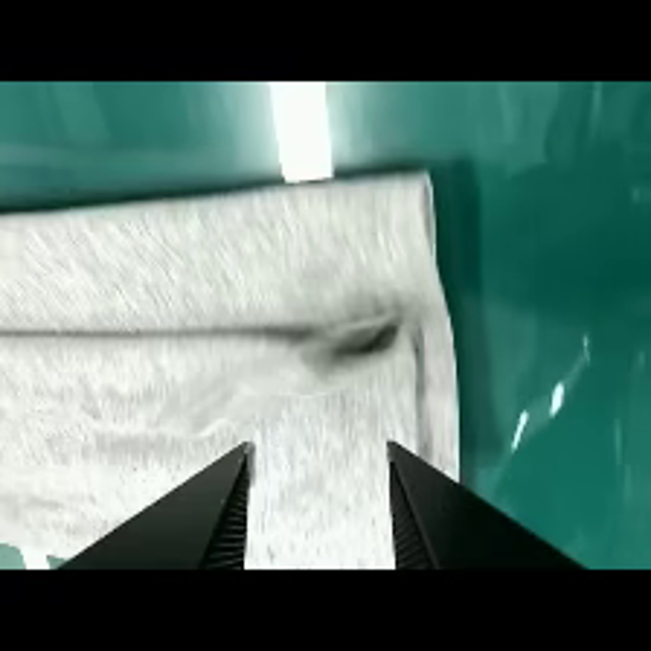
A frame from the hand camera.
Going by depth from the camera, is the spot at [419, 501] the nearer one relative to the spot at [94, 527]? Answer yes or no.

Yes

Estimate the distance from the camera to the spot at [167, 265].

Approximately 231 mm

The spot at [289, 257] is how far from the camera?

Approximately 213 mm

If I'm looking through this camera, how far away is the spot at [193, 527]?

Approximately 119 mm

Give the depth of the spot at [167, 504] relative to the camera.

Approximately 128 mm

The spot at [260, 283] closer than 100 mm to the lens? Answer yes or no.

No

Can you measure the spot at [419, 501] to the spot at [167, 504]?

Approximately 49 mm

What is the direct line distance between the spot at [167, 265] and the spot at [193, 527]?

Approximately 131 mm

